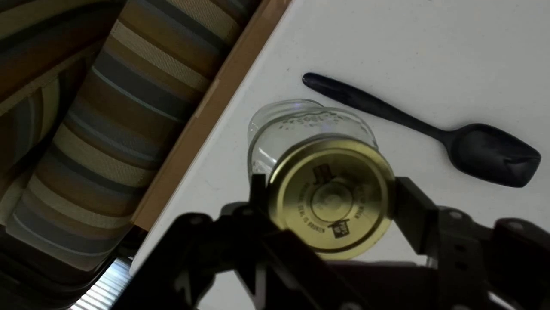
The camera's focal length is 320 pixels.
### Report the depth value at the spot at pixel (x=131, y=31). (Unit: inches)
13.3

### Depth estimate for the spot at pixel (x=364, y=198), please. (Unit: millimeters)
153

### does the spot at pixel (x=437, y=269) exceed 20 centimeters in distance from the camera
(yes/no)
No

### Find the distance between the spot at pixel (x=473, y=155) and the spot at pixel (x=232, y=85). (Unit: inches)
10.3

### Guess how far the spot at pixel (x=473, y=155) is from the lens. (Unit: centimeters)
32.2

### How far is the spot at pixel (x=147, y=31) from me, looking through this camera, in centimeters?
33.6

